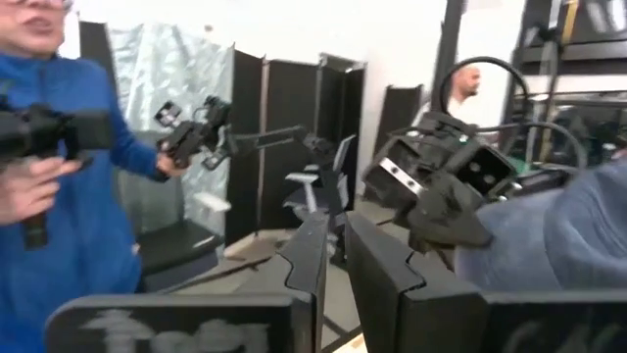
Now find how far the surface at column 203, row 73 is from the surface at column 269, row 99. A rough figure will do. 89 cm
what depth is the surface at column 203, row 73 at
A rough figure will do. 231 cm
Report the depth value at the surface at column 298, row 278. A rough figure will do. 6 cm
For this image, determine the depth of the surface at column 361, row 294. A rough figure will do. 9 cm
